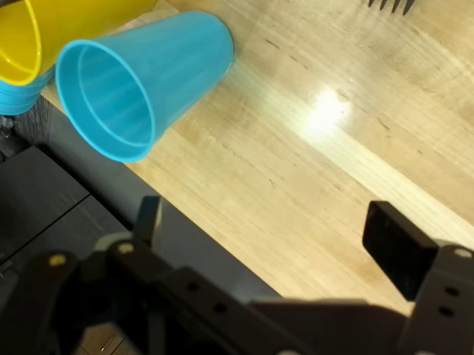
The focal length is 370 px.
**Question:** Sliding the blue cup near (137,74) straight sideways in the image until it meets the yellow cup near (60,15), which direction would it travel: right or left?
(A) right
(B) left
**Answer:** (B) left

**Question:** A crop window starts centred on the image; to bring it closer to the blue cup near (137,74), should it slide right or left?
(A) right
(B) left
**Answer:** (B) left

